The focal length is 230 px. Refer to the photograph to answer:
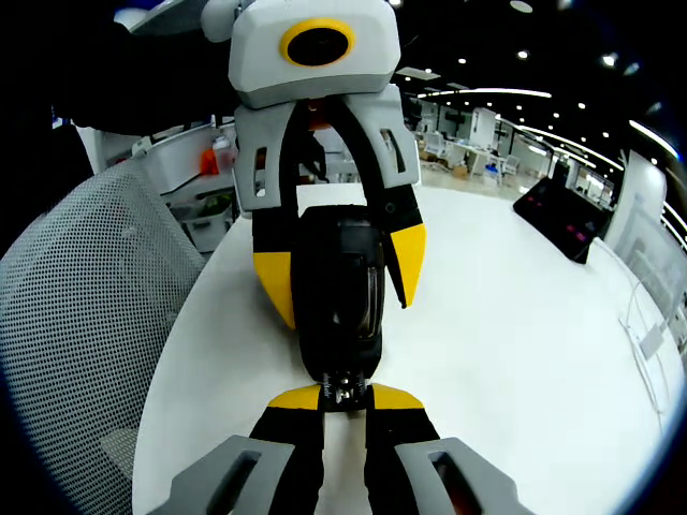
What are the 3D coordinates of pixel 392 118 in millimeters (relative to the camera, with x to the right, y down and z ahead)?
(25, -83, 100)

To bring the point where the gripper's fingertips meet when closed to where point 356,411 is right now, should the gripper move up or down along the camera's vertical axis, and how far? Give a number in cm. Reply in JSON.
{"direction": "down", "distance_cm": 2.0}

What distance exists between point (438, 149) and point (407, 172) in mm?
4130

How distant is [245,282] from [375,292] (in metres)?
0.15

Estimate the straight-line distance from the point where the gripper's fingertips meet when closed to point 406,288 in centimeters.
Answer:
6.2

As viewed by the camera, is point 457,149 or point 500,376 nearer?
point 500,376

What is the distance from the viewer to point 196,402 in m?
0.11

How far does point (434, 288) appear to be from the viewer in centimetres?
20.4

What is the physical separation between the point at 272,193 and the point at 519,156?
586.4cm

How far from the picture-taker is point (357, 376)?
0.385 ft

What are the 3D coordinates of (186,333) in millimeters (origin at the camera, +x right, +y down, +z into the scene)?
(-133, 51, 152)

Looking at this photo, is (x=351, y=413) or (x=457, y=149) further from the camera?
(x=457, y=149)

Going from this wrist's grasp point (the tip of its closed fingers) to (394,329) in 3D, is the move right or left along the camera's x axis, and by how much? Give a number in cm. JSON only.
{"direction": "right", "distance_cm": 3.3}

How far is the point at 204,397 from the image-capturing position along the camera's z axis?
113 mm

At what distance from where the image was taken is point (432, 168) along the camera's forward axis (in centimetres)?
339.0

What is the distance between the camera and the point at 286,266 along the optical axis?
123 mm

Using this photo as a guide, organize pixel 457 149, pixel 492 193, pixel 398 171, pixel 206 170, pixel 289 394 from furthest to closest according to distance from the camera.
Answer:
1. pixel 457 149
2. pixel 492 193
3. pixel 206 170
4. pixel 398 171
5. pixel 289 394

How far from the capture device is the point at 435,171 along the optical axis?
3.34 meters

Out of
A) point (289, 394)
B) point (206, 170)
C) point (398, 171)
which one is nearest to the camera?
point (289, 394)

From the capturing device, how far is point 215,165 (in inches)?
38.14

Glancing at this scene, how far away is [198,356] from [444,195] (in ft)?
1.65

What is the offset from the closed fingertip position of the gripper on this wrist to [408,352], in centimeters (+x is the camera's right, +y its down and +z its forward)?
(4.1, -0.5, 2.5)

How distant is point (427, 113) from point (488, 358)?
5.72 meters

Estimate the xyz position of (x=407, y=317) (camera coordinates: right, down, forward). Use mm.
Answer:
(50, 36, 177)

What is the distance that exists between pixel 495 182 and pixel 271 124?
14.702 feet

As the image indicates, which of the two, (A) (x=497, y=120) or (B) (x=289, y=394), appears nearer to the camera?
(B) (x=289, y=394)

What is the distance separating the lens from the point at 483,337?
0.16 metres
